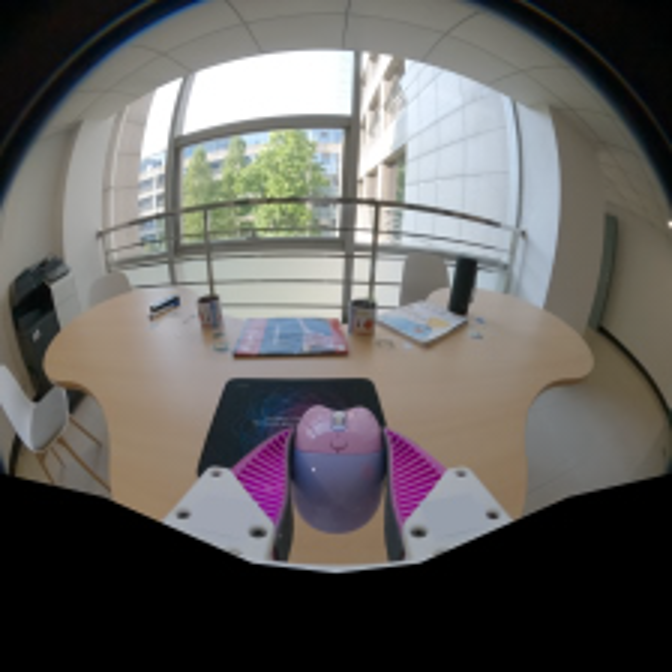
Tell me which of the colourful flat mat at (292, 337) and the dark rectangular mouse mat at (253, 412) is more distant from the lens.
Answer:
colourful flat mat
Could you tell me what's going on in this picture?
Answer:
A gripper with magenta ribbed fingers holds a pink and lilac computer mouse over a pale wooden table with a dark mat, mugs and other items, in front of a large window.
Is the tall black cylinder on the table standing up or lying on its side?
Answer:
The tall black cylinder is standing upright.
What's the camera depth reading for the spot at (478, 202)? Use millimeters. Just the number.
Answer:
2309
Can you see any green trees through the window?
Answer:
Yes, there are green trees outside the window.
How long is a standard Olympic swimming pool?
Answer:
A standard Olympic swimming pool is 50 metres long.
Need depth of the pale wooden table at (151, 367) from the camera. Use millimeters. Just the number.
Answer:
524
